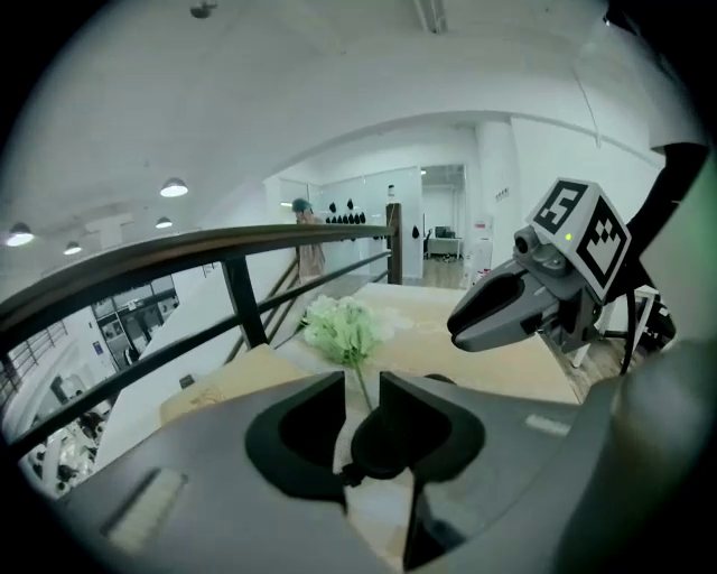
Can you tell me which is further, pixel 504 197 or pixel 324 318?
pixel 504 197

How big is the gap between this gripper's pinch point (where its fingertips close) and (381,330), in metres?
0.317

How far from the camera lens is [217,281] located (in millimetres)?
1541

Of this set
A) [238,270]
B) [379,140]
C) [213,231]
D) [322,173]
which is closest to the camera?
[213,231]

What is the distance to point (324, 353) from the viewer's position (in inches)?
13.51

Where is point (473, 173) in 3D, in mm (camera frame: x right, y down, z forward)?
(2111, -2200, 2469)

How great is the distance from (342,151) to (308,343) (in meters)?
4.399

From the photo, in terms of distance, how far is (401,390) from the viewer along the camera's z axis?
78 millimetres

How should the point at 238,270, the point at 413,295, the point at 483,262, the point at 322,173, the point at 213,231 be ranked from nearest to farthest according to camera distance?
the point at 213,231
the point at 238,270
the point at 413,295
the point at 483,262
the point at 322,173

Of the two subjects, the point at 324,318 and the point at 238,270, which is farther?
the point at 238,270

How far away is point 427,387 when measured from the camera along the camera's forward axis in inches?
2.94

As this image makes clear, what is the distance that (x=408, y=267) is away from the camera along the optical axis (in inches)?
147.89

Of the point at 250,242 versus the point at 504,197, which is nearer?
the point at 250,242

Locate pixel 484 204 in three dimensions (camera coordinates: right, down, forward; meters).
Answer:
(2.049, -1.420, 2.274)

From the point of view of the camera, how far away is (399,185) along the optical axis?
3232 millimetres

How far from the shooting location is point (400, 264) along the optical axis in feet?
6.020

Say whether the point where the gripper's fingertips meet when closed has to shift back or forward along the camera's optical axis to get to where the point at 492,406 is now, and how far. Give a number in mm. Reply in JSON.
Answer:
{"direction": "back", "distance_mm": 64}

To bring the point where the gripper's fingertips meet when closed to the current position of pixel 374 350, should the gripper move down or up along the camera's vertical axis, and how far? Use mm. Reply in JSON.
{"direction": "down", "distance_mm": 75}

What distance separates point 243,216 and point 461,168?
4658 millimetres

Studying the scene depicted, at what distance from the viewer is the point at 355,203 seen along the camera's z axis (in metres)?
3.753

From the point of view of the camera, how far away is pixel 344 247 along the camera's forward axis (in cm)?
422.1

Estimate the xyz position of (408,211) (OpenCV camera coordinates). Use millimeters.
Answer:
(1012, -1683, 3361)

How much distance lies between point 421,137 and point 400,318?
3.887 m

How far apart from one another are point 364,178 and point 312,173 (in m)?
1.271

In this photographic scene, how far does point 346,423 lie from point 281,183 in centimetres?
392.5

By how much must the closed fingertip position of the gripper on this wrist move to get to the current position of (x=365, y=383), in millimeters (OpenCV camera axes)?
(0, 105, 154)

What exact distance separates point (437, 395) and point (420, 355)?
0.922ft
